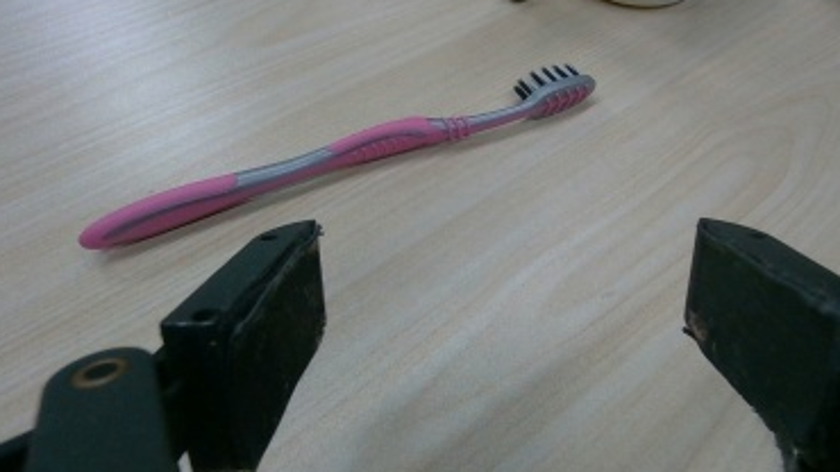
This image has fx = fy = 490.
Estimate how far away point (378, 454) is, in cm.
12.0
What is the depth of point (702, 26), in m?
0.238
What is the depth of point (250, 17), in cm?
23.7
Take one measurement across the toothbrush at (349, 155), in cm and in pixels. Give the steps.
True size: about 18.6 cm
Edge pixels: (80, 243), (592, 77)
Size in the image = sqrt((592 - 80)^2 + (243 - 77)^2) = 538 px
